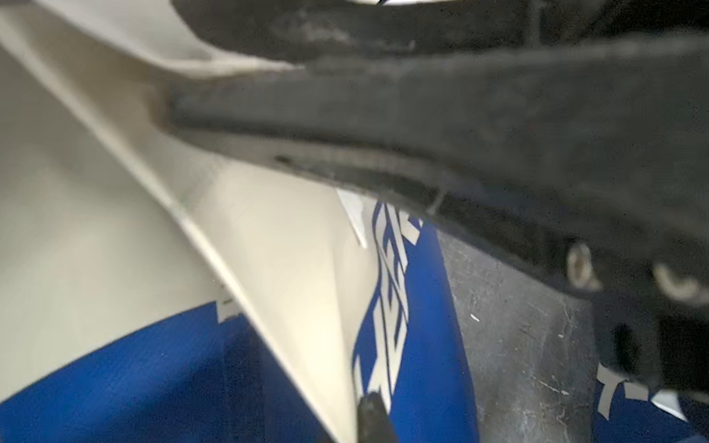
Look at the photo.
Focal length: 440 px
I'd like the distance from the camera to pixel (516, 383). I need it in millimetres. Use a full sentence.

In this image, the depth of pixel (516, 383) is roughly 392 mm.

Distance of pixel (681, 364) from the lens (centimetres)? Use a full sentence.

The camera sees pixel (681, 364) at a depth of 7.1 cm.

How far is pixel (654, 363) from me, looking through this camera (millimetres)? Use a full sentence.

Seen from the camera, pixel (654, 363) lies at a depth of 73 mm.

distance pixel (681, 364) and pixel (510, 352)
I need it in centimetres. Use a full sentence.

Pixel (681, 364) and pixel (510, 352) are 35.5 cm apart.

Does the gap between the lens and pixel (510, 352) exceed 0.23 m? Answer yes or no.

Yes

